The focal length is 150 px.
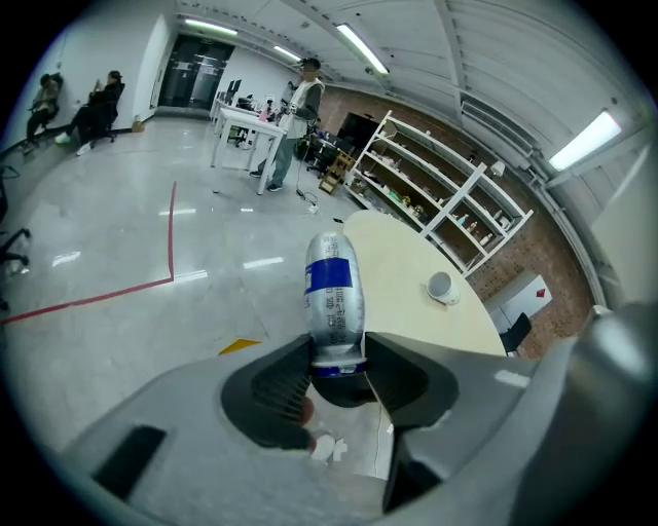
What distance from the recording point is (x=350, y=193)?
11.765ft

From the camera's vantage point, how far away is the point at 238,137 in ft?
8.141

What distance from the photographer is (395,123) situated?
93.89 inches

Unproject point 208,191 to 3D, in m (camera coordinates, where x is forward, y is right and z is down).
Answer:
(1.231, -1.260, -0.686)

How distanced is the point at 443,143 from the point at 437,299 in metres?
3.636

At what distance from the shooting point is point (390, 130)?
2831 mm

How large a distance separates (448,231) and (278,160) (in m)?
3.102

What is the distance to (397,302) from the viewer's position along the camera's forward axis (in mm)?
283

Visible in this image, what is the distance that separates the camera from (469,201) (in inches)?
79.73

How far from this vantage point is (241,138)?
8.228 feet

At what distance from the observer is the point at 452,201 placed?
1.997m

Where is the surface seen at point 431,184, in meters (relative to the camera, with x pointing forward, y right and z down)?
(2.639, 1.938, -1.514)

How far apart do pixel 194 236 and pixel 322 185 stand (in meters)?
2.379

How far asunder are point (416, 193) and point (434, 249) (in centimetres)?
263.6

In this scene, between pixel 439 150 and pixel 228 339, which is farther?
pixel 439 150

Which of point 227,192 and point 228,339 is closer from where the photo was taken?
point 228,339

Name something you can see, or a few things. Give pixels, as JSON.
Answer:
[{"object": "can", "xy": [331, 293]}]
